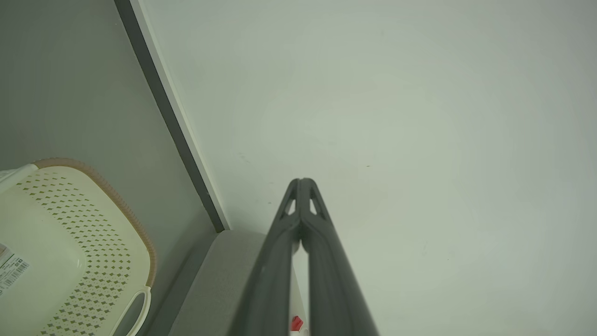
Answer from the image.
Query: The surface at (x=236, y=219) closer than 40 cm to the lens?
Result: nope
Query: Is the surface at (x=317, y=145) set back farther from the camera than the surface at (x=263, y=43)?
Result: yep
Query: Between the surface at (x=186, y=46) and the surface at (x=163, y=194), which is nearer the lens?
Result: The surface at (x=186, y=46) is nearer.
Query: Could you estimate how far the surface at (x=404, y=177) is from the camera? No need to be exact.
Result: Approximately 69 cm.
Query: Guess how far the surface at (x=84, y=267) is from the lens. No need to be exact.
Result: Maybe 42 cm.
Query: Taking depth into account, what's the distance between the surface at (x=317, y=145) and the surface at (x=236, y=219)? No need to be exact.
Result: It comes to 43 cm.
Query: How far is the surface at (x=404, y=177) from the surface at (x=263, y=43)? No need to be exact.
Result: Straight line: 54 cm.
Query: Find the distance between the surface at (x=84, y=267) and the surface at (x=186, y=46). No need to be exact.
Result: It comes to 52 cm.
